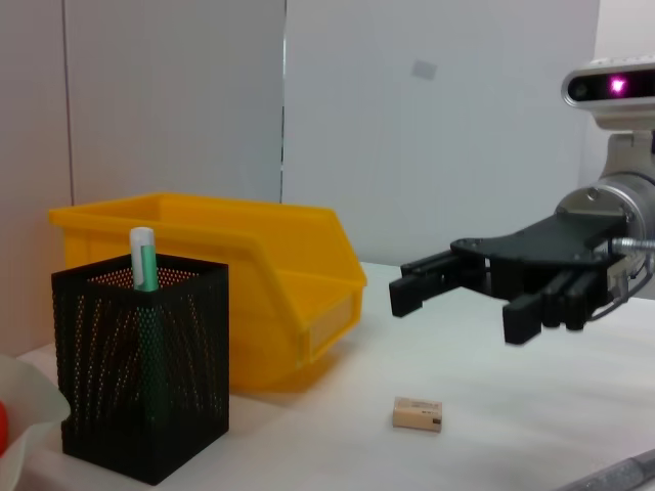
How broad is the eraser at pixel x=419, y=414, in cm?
Around 2.0 cm, I'd say.
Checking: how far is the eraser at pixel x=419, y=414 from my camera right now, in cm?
The eraser at pixel x=419, y=414 sits about 40.9 cm away.
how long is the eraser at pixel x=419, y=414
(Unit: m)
It measures roughly 0.032 m.
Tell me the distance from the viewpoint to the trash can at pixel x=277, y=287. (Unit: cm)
I'd estimate 42.2 cm.
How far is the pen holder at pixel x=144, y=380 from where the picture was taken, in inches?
Somewhere near 13.1 in.
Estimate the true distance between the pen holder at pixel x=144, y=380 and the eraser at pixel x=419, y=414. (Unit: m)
I'd say 0.179 m.
